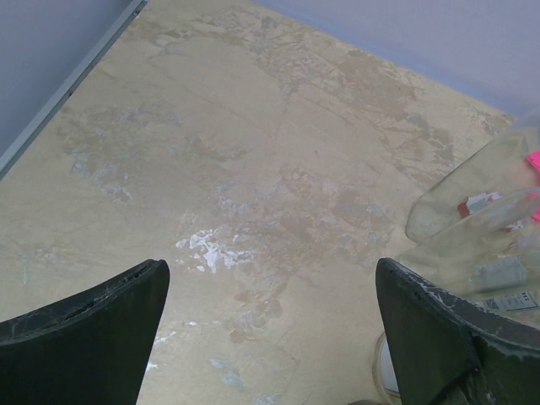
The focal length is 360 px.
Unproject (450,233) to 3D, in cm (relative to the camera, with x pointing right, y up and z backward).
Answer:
(18.8, -3.2, -36.7)

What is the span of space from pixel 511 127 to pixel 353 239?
0.289 metres

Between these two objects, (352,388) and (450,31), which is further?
(450,31)

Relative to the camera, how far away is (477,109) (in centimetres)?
48.8

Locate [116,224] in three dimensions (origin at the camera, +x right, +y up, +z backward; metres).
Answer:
(-0.154, -0.022, -0.371)

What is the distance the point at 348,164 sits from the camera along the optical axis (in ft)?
1.410

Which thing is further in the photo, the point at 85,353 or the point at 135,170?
the point at 135,170

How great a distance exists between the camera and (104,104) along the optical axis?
42.0cm

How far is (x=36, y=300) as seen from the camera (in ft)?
1.105

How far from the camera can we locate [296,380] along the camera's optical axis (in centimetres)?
33.5

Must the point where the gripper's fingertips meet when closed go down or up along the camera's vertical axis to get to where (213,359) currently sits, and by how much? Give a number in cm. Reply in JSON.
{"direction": "down", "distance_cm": 11.9}

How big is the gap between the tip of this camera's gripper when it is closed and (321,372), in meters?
0.241

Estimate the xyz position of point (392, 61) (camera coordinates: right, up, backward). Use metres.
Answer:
(0.173, 0.198, -0.500)

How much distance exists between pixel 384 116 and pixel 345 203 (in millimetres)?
139

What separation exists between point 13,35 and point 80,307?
0.408m

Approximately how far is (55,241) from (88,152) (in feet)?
0.327

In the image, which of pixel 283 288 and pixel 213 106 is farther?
pixel 213 106

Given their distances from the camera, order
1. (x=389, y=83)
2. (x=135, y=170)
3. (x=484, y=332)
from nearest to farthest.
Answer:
(x=484, y=332) → (x=135, y=170) → (x=389, y=83)

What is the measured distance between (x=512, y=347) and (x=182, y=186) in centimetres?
36.3

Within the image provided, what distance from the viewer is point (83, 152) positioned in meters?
0.395

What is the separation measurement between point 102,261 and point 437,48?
1.553 ft

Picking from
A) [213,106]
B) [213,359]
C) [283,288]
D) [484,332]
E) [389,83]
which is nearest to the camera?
[484,332]

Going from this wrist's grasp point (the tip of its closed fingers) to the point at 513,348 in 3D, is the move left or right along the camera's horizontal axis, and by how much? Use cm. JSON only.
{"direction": "right", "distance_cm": 4.1}

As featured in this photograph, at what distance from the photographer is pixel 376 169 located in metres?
0.432

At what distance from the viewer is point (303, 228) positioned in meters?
0.393

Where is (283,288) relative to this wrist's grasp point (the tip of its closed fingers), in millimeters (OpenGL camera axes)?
(14, -60, -218)

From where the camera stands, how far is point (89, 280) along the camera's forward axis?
348mm
